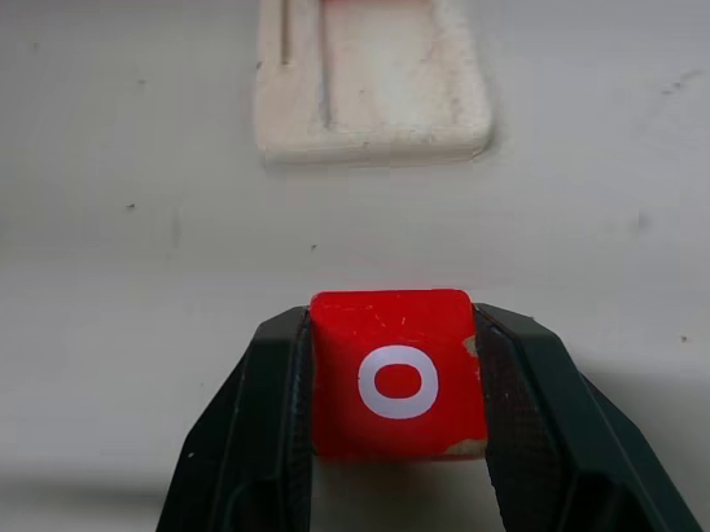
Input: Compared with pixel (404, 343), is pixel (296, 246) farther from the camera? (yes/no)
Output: yes
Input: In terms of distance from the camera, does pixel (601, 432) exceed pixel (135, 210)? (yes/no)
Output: no
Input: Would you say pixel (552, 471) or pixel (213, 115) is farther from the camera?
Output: pixel (213, 115)
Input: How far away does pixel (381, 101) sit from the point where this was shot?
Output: around 13.9 centimeters
